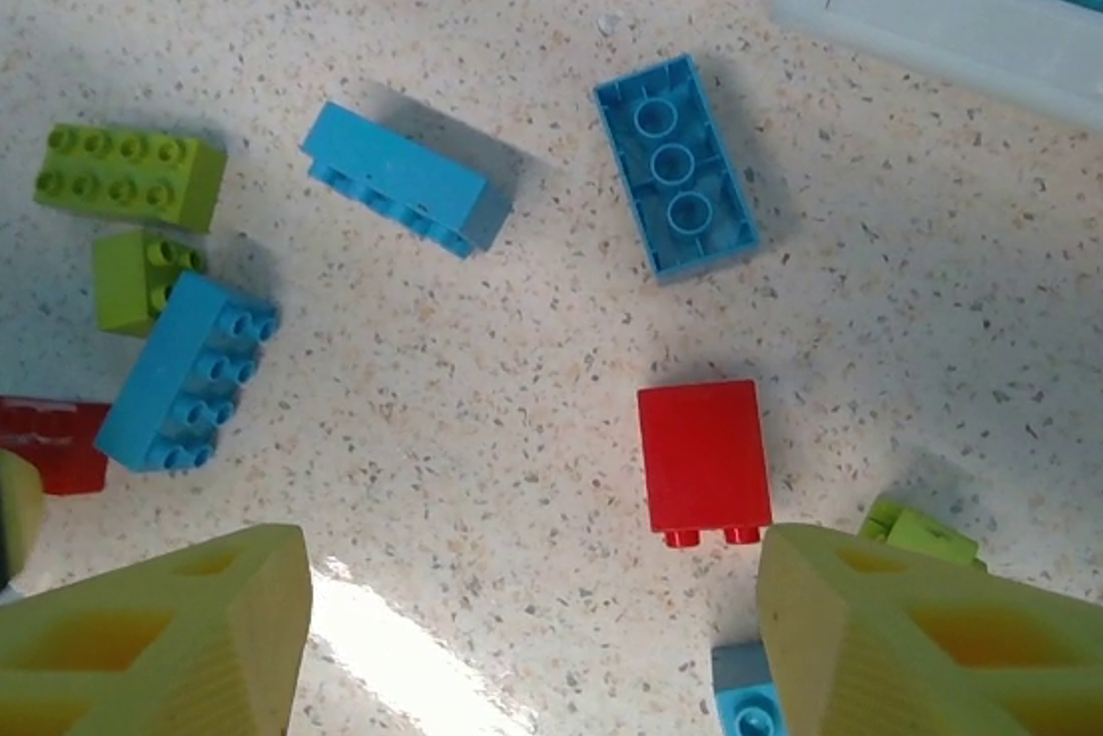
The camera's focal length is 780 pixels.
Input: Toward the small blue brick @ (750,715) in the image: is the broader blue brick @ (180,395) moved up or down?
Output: Down.
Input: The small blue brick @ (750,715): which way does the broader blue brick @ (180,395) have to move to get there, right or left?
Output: Right.
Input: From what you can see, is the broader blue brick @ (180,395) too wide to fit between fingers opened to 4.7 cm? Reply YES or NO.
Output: NO.
